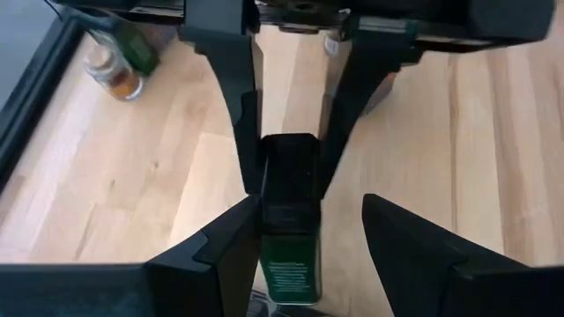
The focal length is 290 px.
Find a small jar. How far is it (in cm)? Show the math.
Position in the image: (107, 65)
Edge pixels: (103, 85), (125, 61)
Size in pixels = sqrt((125 - 103)^2 + (85 - 61)^2) = 33 px
True size: about 3.8 cm
Depth = focal length * true size / size in pixels = 290 * 3.8 / 33 = 33.4 cm
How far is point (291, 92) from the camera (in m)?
0.35
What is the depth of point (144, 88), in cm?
35.9
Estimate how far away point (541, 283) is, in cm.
4.0
